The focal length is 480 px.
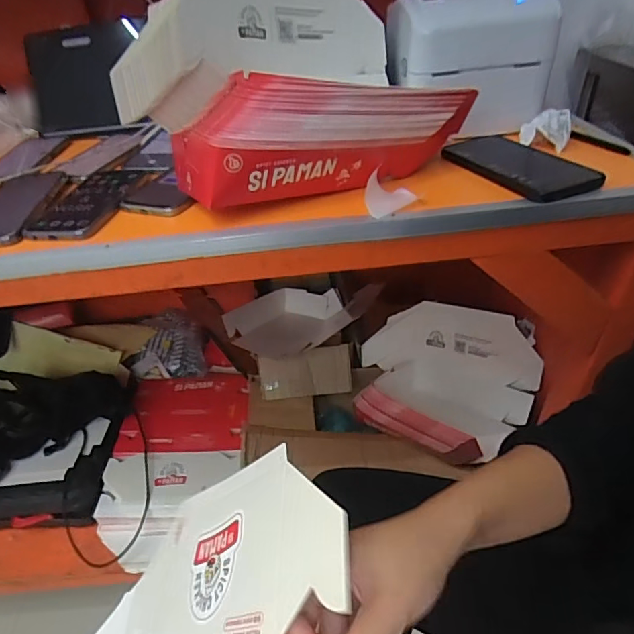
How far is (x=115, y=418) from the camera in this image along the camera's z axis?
1027mm

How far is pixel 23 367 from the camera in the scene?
1158mm

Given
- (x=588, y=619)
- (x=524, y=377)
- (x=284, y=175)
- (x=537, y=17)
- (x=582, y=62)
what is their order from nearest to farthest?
(x=588, y=619) < (x=284, y=175) < (x=537, y=17) < (x=524, y=377) < (x=582, y=62)

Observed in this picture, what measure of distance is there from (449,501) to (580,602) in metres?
0.133

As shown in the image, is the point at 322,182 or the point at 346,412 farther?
the point at 346,412

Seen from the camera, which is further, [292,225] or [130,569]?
[130,569]

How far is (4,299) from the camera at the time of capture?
48.1cm

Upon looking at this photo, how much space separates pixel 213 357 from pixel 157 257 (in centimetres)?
83.4

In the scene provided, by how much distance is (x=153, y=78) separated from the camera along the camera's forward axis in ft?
1.567

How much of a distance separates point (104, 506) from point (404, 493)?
615 mm

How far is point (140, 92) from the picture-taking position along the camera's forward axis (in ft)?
1.581

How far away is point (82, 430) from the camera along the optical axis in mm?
994

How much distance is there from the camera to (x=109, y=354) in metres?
1.172

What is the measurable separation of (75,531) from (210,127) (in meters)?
0.869

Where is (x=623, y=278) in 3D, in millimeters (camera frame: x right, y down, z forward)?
(336, -42, 562)

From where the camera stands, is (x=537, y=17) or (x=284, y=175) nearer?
(x=284, y=175)

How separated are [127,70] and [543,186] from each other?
1.395 feet

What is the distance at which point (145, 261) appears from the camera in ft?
1.539

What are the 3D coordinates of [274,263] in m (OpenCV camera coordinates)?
(-0.046, -0.053, 0.486)

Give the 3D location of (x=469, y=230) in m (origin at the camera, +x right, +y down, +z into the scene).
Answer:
(0.147, -0.085, 0.488)

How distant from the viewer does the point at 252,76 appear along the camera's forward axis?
0.457 meters

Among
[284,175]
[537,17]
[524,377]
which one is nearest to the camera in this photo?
[284,175]

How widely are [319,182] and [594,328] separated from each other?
372mm
